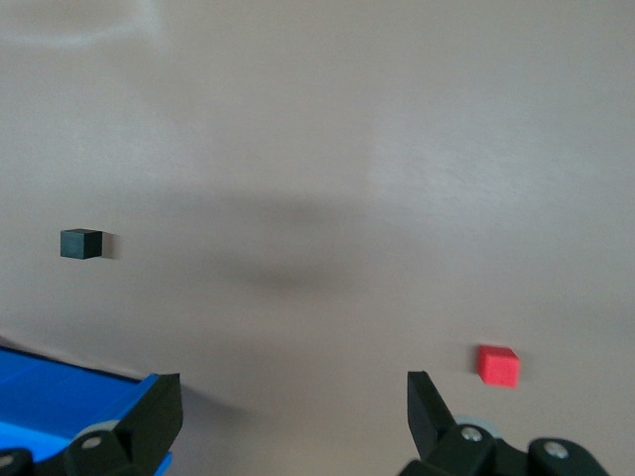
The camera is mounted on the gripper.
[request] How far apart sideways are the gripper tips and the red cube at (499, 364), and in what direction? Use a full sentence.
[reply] To line the gripper up with the red cube at (499, 364), it needs to move 22 centimeters to the right.
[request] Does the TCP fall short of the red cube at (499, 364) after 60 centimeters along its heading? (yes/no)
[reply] no
